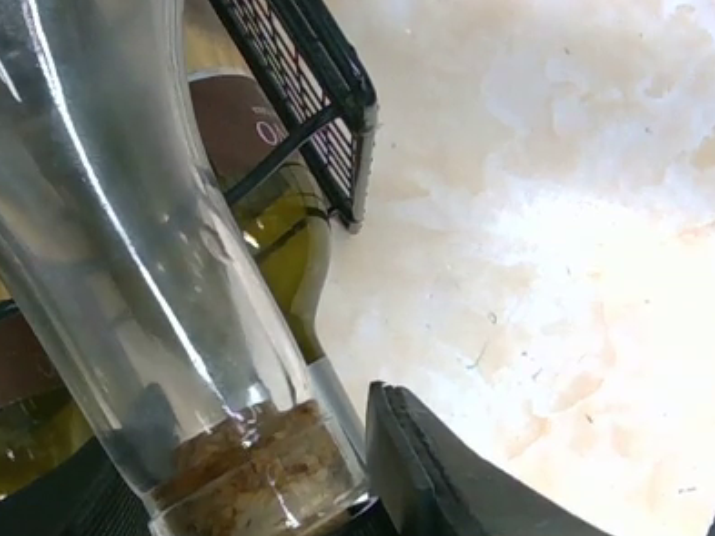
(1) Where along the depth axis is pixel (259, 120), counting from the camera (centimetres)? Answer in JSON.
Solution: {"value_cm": 21.9}
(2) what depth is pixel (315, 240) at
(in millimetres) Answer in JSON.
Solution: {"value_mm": 235}
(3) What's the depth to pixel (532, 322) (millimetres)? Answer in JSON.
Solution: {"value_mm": 278}
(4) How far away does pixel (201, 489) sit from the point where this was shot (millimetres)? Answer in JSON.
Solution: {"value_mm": 103}
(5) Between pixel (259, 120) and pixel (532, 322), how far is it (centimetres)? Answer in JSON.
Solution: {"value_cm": 12.1}
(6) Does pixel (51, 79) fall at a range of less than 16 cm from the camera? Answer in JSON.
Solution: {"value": true}
